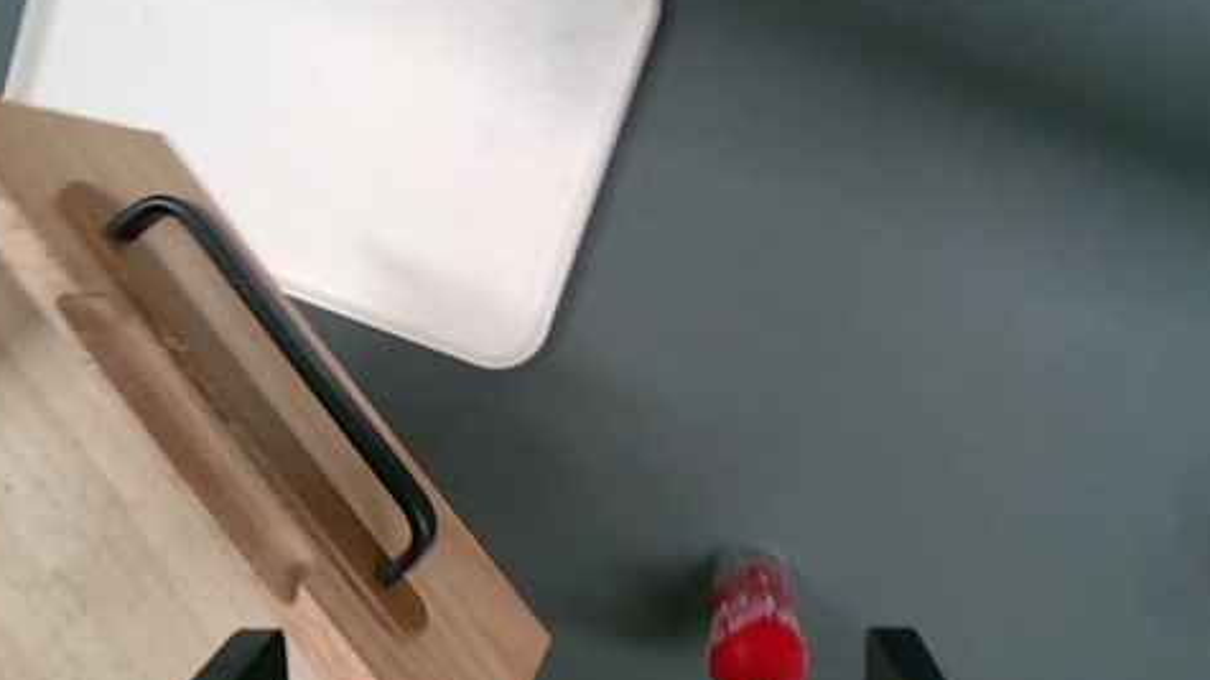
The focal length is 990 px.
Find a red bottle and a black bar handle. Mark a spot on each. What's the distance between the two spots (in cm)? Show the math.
Red bottle: pixel (755, 653), depth ~ 49.6 cm
Black bar handle: pixel (149, 210), depth ~ 34.0 cm
Offset in the image plane ~ 31.1 cm
Depth offset = 49.6 - 34.0 = 15.6 cm
Distance = sqrt(offset in the image plane**2 + depth offset**2) = sqrt(31.1**2 + 15.6**2) = 34.8 cm
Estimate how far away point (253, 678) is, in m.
0.13
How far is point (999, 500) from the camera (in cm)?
60.9
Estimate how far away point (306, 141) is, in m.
0.62
